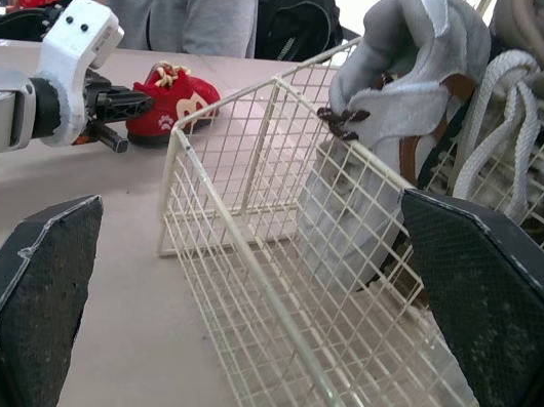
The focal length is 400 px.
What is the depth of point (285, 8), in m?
0.957
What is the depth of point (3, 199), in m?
0.309
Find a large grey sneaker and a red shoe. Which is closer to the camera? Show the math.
Large grey sneaker: at (425, 37), depth: about 17.3 cm
Red shoe: at (179, 93), depth: about 40.9 cm
Comparison: 17.3 < 40.9
Closer: large grey sneaker
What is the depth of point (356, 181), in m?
0.201
